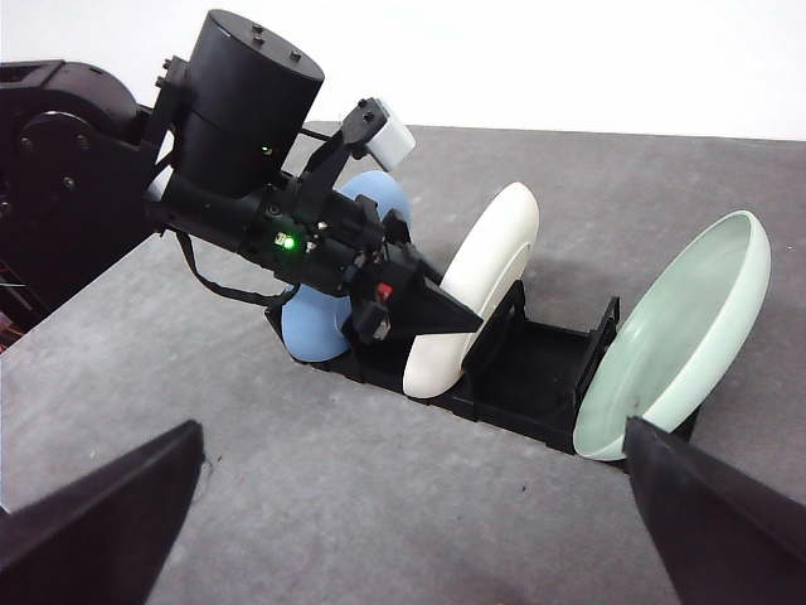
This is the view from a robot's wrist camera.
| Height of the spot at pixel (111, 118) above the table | 13.3in |
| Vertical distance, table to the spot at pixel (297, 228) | 9.9in |
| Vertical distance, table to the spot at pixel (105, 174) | 12.4in |
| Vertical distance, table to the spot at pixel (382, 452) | 0.0in |
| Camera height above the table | 16.5in |
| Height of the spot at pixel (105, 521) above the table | 14.1in |
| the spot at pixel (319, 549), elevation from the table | 0.0in |
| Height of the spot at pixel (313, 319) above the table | 4.4in |
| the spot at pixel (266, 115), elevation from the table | 12.5in |
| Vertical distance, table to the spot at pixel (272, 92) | 12.9in |
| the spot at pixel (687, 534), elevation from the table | 12.9in |
